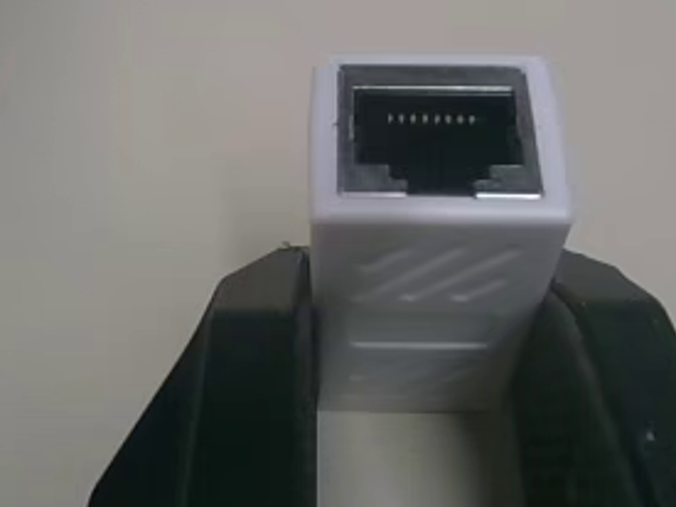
Could you check if the spot at pixel (143,481) is closer to the camera than 0.098 m?
yes
I need to know which is nearer the camera, the spot at pixel (374,385) or the spot at pixel (283,402).
the spot at pixel (283,402)
which of the spot at pixel (576,454) and the spot at pixel (426,392) does the camera see from farther away
the spot at pixel (426,392)
How long would a straight line from the spot at pixel (143,481) to the spot at pixel (283,402) be?
0.011 m
How far into the scene is the spot at pixel (347,75), counting from the camera?
0.082 m
